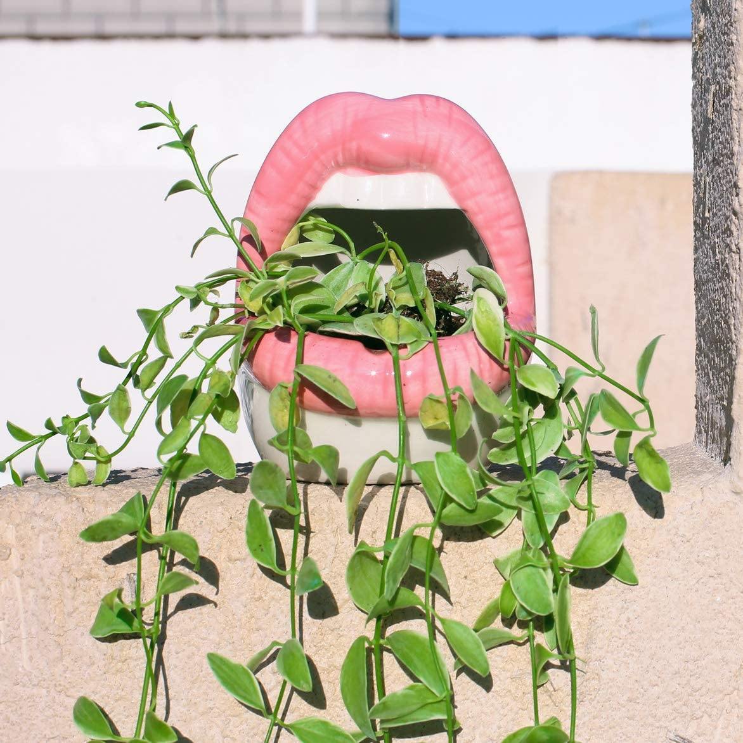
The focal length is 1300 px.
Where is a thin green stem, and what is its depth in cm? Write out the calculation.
Pixel: (214, 202)
Opposite edges: (169, 116), (262, 276)
Size in pixels = √((262 − 169)² + (276 − 116)²) = 185 px
True size ≈ 8.0 cm
Depth = focal length × true size ÷ size in pixels = 1300 × 8.0 ÷ 185 = 56.2 cm
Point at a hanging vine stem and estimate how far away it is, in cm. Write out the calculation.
Pixel: (161, 573)
Opposite edges: (134, 736), (232, 338)
Size in pixels = √((232 − 134)² + (736 − 338)²) = 410 px
True size ≈ 16.9 cm
Depth = focal length × true size ÷ size in pixels = 1300 × 16.9 ÷ 410 = 53.6 cm
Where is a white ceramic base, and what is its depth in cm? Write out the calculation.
Pixel: (354, 437)
Opposite edges: (246, 422), (476, 453)
Size in pixels = √((476 − 246)² + (453 − 422)²) = 232 px
True size ≈ 10.0 cm
Depth = focal length × true size ÷ size in pixels = 1300 × 10.0 ÷ 232 = 56.0 cm
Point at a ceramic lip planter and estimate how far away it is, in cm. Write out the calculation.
Pixel: (384, 179)
Opposite edges: (351, 473), (408, 96)
Size in pixels = √((408 − 351)² + (473 − 96)²) = 381 px
True size ≈ 17.1 cm
Depth = focal length × true size ÷ size in pixels = 1300 × 17.1 ÷ 381 = 58.3 cm
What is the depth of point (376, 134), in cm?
58.3
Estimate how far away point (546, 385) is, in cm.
53.4
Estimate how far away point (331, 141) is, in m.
0.589
